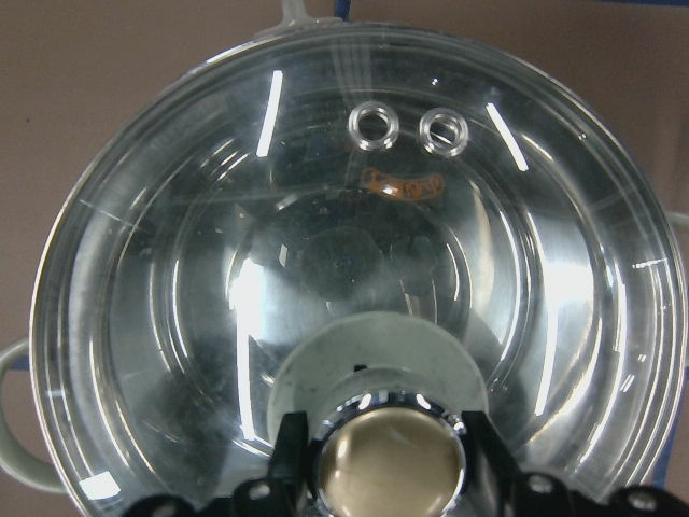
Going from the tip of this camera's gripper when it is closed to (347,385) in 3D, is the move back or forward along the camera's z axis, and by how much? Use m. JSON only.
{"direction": "back", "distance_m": 0.019}

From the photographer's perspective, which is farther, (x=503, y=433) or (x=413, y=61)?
(x=503, y=433)

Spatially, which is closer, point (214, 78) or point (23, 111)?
point (214, 78)

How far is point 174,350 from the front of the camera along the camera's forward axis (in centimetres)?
23.6

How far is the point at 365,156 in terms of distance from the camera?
228mm

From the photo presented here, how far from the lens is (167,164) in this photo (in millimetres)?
184

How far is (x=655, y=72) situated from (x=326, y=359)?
11.19 inches

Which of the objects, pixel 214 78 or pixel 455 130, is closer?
pixel 214 78

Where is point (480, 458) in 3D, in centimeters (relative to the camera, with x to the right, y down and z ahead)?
(3.5, 5.3, 13.2)

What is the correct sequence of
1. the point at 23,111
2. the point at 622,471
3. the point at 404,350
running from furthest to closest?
the point at 23,111, the point at 622,471, the point at 404,350

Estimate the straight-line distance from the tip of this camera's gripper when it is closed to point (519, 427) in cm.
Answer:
10.2

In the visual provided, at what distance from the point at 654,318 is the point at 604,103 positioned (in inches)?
6.53

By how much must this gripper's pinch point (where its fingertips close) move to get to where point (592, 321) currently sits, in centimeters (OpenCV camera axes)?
(9.0, -3.1, 4.8)

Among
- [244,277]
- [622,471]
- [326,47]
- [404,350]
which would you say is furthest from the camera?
[244,277]

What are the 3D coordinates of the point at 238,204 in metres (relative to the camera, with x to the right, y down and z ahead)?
(-0.052, -0.026, 0.243)

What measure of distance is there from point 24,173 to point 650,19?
0.38 metres

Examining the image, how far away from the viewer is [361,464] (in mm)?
128

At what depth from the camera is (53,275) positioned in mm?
175

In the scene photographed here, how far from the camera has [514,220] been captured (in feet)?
0.79

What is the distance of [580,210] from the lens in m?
0.19

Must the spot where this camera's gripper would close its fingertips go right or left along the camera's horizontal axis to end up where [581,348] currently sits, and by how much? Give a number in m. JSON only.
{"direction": "right", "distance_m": 0.088}

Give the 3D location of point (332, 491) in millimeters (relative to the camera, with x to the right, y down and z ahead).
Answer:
(-4, 60, 129)

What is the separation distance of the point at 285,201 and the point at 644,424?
0.18 metres

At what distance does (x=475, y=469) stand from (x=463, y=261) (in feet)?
0.49

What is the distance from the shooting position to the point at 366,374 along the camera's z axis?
14.3 centimetres

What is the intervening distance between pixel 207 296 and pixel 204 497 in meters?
0.09

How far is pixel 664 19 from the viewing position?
0.30 meters
